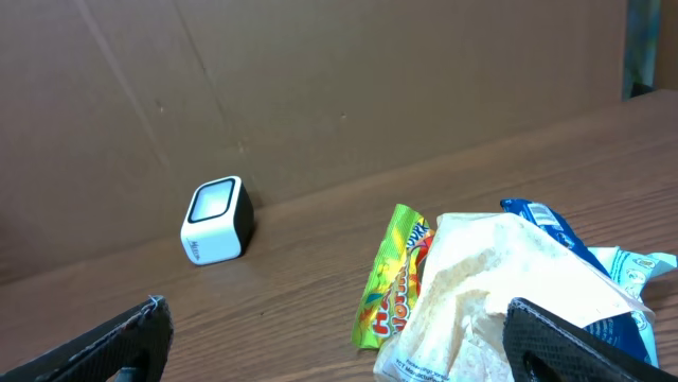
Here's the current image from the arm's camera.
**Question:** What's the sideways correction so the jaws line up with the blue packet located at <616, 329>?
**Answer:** 154 mm to the right

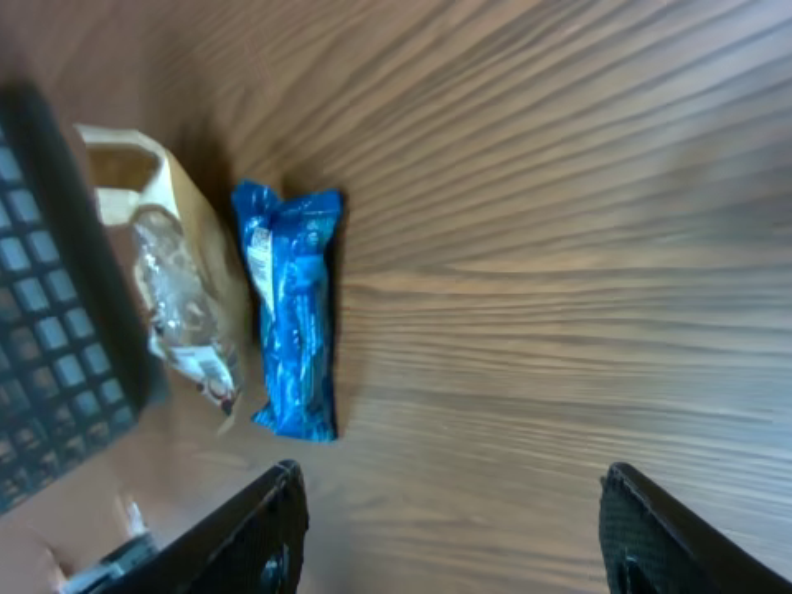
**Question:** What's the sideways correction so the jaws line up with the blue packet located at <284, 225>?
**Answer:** 88 mm to the left

